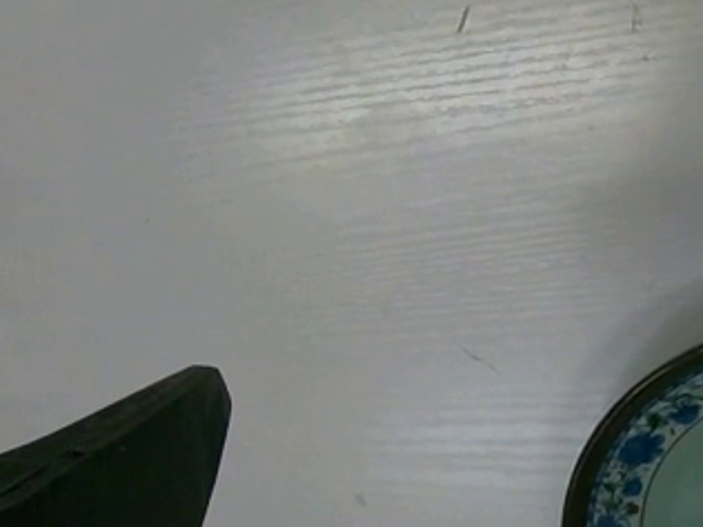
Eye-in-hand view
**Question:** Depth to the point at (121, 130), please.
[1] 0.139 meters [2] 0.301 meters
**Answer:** [2]

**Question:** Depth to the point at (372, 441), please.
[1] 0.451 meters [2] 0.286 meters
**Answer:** [2]

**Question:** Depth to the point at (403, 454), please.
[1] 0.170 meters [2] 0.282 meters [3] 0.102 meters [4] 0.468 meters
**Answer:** [2]

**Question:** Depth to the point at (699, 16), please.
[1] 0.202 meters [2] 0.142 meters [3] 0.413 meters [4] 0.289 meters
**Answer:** [1]

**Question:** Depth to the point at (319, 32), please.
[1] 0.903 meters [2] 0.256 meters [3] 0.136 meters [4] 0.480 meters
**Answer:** [2]

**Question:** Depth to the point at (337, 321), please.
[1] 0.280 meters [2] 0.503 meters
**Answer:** [1]

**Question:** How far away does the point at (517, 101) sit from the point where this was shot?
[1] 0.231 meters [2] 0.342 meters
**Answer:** [1]

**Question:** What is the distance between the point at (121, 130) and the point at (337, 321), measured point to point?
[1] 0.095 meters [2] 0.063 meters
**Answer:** [1]

